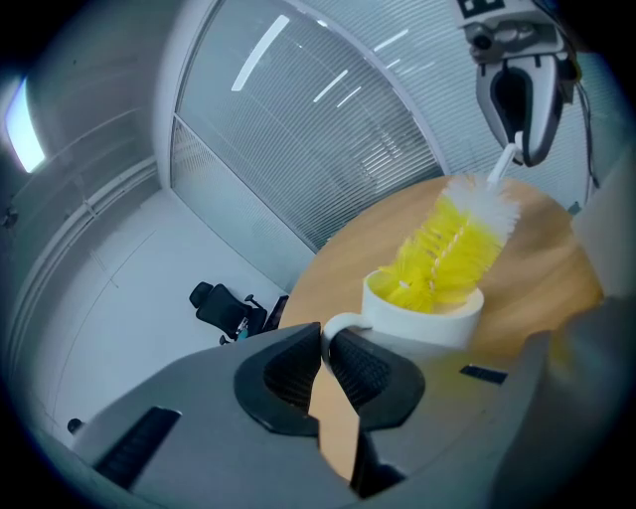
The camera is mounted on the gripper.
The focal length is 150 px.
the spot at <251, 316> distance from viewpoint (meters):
1.72
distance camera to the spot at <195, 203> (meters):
1.43
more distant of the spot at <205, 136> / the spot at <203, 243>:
spot at <203, 243>
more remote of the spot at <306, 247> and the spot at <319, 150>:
spot at <306, 247>
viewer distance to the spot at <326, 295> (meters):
0.52
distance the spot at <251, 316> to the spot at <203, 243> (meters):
1.16
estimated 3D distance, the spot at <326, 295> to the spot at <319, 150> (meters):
0.74
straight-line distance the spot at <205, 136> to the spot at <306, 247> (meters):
1.24
